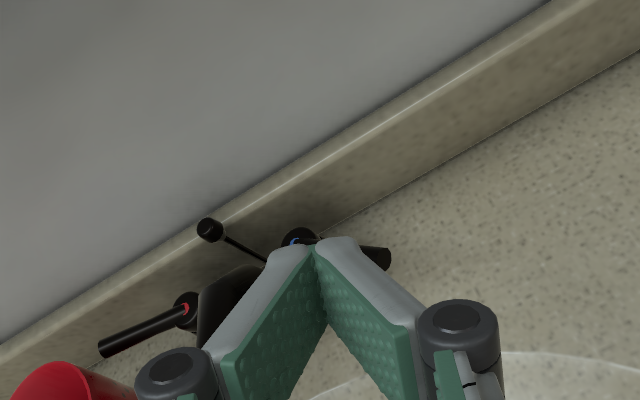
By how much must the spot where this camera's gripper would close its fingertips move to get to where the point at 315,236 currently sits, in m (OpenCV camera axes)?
(-0.003, 0.000, 0.251)

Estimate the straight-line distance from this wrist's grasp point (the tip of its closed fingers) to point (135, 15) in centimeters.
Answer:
21.5

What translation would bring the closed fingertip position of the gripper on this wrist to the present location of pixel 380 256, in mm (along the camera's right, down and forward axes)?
(38, 10, 201)

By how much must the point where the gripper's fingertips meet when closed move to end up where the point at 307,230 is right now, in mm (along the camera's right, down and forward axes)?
(-9, -4, 253)

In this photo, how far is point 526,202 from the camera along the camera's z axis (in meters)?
0.421

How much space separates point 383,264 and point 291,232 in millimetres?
83

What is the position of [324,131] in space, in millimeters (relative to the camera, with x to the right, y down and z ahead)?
(3, -51, 421)

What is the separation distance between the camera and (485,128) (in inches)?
17.44

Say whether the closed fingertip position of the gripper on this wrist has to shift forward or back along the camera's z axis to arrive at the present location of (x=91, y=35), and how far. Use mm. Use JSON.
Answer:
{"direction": "forward", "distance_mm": 148}

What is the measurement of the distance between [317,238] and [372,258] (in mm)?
63

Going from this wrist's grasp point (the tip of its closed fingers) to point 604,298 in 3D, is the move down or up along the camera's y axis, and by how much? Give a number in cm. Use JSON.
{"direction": "down", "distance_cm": 3.8}

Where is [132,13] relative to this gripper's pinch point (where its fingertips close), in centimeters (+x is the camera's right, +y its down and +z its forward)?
(-9.9, -12.4, 14.5)

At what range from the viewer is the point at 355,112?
1.359 feet

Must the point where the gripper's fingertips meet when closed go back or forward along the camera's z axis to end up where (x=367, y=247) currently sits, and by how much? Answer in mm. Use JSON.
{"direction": "forward", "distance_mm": 209}

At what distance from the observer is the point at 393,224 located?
1.534 ft

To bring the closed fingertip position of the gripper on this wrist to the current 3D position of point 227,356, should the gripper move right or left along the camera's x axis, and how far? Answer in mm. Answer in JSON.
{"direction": "left", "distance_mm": 19}

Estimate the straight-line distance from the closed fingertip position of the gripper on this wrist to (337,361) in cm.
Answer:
30.4

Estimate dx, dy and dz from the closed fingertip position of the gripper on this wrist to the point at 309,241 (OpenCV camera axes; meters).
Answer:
(-0.008, 0.003, 0.244)

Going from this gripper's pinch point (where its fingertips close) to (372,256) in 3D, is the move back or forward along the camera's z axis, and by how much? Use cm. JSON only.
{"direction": "forward", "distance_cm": 20.1}
